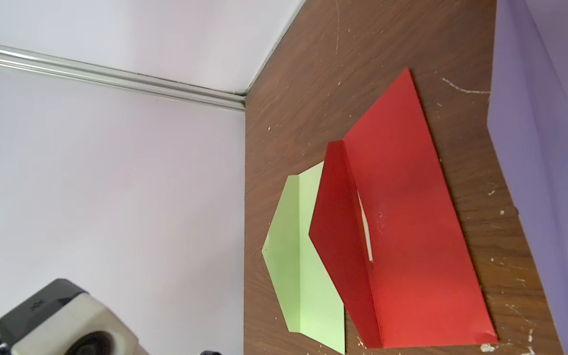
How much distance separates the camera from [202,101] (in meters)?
0.794

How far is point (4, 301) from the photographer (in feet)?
1.712

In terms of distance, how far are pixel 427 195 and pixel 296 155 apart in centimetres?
26.5

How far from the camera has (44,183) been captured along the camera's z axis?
60.7cm

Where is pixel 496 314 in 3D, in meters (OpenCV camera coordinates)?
(0.152, 0.093, 0.218)

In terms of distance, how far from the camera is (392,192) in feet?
1.070

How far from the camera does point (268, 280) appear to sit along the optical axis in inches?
23.19

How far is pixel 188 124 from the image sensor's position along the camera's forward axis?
78.0cm

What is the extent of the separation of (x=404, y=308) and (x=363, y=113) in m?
0.209

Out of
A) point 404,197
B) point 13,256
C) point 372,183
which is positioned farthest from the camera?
point 13,256

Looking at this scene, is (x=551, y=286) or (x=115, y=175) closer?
(x=551, y=286)

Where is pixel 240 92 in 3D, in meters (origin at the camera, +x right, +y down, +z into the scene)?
(-0.113, -0.201, 0.797)

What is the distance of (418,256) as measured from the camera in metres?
0.286

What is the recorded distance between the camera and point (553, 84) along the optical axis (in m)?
0.207

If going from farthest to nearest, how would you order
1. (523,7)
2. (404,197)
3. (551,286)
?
(404,197)
(523,7)
(551,286)

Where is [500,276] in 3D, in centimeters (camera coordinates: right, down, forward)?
(15.5, 6.7, 22.2)

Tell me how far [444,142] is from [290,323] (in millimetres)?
326

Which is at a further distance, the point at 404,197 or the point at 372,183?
the point at 372,183

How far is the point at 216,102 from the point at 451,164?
25.38 inches

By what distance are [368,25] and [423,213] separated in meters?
0.229

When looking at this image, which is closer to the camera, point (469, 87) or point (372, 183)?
point (469, 87)

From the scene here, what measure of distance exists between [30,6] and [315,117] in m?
0.517

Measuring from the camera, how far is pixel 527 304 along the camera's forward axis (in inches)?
8.00
